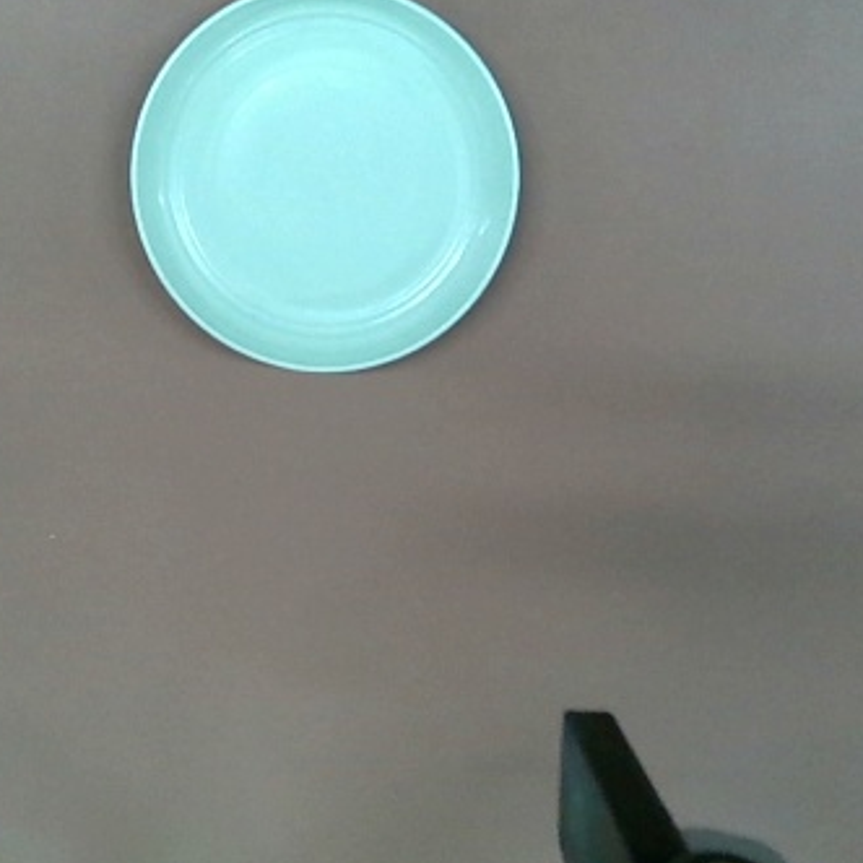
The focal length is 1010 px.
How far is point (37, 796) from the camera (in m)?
0.636
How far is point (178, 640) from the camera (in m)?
0.608
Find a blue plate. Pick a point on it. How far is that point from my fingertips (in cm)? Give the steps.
Where the fingertips would meet: at (275, 731), depth ~ 16.4 cm
Blue plate: at (326, 154), depth ~ 53.3 cm
Ahead = object depth - fingertip depth = 53.3 - 16.4 = 36.9 cm
Right of the fingertips ~ 0.3 cm
Down from the fingertips ~ -17.1 cm
Total distance = sqrt(ahead**2 + right**2 + down**2) = sqrt(36.9**2 + 0.3**2 + (-17.1)**2) = 40.7 cm
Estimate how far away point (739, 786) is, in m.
0.626
